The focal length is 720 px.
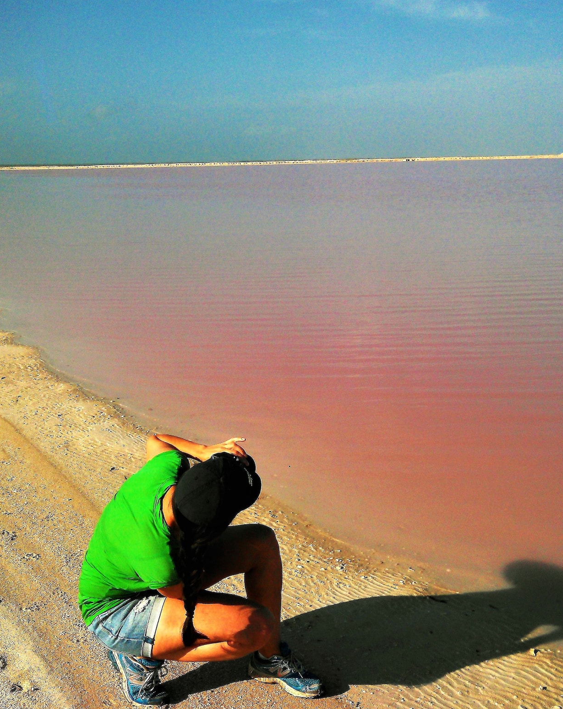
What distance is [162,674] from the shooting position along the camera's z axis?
9.67 feet

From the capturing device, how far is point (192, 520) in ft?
7.21

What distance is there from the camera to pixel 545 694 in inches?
116

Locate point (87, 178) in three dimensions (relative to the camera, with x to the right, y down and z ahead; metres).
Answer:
(-17.29, -15.68, 63.86)

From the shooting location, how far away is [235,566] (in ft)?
9.25

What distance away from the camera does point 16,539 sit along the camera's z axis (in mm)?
3866

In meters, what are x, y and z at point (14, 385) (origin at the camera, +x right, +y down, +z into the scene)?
(-2.35, 0.27, 6.37)

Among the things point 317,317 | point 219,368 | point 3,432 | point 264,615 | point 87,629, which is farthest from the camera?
point 317,317

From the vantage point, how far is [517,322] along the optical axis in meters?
8.36

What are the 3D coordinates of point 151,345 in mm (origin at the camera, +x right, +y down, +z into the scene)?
(-1426, -102, 7924)

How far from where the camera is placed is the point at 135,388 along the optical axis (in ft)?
21.5

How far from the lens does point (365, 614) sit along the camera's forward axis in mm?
3417

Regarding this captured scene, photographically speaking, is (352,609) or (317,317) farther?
(317,317)

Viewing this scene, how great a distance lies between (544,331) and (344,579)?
517cm

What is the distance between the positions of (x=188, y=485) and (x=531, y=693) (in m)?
1.80

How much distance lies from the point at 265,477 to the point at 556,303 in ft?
19.0

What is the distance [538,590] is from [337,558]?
3.49ft

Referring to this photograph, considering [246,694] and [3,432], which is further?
[3,432]

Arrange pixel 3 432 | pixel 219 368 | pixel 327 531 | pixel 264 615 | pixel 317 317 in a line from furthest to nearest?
1. pixel 317 317
2. pixel 219 368
3. pixel 3 432
4. pixel 327 531
5. pixel 264 615

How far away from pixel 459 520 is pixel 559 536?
0.58m

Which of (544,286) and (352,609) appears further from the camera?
(544,286)

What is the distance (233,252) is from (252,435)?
8708 millimetres

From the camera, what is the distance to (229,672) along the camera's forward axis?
2.97 metres
